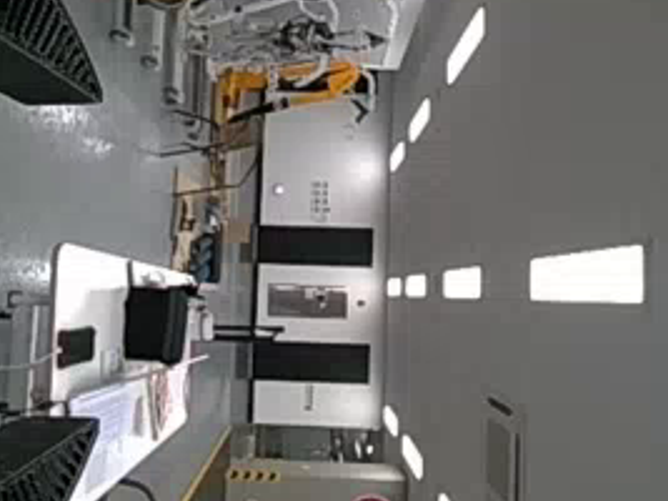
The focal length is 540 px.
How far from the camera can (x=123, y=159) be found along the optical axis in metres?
3.36

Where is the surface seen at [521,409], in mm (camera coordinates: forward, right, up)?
(3793, 1289, -1102)

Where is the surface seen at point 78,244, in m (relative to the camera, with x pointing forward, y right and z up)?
(2.738, -1.329, 0.032)

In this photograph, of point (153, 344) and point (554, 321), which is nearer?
point (153, 344)

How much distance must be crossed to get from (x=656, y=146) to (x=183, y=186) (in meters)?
3.55

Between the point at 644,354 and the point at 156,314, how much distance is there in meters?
2.16

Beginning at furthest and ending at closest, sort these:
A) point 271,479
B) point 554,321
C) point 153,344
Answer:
point 271,479
point 554,321
point 153,344

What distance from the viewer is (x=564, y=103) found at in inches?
132.09

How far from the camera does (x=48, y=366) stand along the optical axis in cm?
103.0

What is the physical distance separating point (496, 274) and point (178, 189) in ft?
8.85

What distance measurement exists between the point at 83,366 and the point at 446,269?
4.91 meters

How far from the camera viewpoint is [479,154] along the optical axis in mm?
4871

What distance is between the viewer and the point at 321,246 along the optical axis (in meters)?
8.80

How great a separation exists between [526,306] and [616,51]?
168.4cm

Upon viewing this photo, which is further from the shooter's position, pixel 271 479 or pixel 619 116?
pixel 271 479

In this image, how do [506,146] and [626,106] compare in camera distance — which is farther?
[506,146]

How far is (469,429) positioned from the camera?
4843 mm

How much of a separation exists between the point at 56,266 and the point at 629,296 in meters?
2.51

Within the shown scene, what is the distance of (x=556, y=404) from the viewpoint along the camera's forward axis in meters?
3.29

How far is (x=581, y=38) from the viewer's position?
3189 mm

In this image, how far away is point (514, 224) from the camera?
4.05 metres

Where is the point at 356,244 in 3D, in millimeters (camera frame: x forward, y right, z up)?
(8848, 350, 96)

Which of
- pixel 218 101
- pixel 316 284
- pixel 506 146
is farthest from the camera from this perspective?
pixel 316 284
